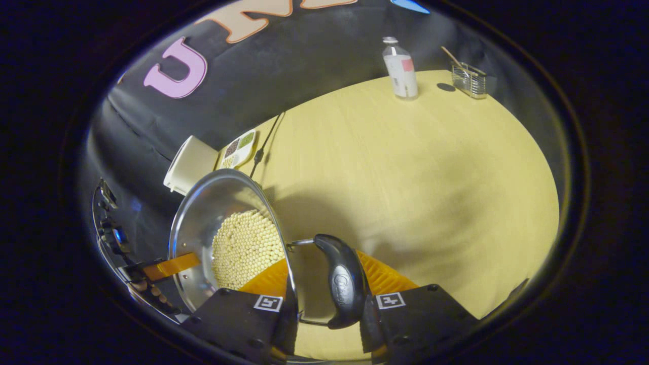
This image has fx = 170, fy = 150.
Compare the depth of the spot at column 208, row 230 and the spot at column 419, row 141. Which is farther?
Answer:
spot at column 208, row 230
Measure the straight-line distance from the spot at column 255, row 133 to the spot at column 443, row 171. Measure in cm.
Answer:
39.7
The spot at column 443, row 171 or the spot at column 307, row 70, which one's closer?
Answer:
spot at column 443, row 171
